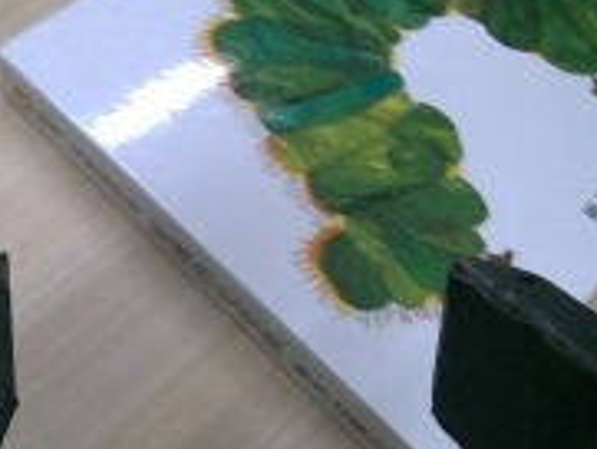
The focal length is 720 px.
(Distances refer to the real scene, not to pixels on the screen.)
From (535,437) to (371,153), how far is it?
0.092 meters

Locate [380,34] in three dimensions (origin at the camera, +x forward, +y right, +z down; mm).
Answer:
(184, 19, -46)

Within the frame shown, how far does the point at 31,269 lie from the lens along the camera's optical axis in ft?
0.491

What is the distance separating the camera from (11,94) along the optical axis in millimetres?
165

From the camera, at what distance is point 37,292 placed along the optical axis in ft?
0.485

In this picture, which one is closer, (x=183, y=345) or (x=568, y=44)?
(x=183, y=345)

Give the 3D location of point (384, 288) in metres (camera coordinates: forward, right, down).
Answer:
(0.150, 0.017, 0.013)

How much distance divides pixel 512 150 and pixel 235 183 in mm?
65

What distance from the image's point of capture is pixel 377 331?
0.477 ft

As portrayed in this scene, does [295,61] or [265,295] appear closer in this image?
[265,295]

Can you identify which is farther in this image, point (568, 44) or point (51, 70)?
point (568, 44)

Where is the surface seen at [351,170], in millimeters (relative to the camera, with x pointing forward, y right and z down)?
(162, 11, -12)

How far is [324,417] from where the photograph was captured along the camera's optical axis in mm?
151

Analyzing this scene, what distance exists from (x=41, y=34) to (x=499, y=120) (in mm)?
108

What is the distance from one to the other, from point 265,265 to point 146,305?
2.8cm

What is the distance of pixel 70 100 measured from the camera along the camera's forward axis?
154 mm

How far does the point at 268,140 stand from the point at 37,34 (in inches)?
2.33

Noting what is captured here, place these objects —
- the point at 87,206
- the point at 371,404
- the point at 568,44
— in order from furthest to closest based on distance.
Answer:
the point at 568,44, the point at 87,206, the point at 371,404

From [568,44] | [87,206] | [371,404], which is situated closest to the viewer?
[371,404]

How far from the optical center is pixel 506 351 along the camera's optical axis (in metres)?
0.087

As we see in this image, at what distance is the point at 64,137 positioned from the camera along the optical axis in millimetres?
159

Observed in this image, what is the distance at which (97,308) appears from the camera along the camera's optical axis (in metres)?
0.149

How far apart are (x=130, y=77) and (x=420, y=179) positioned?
2.69 inches
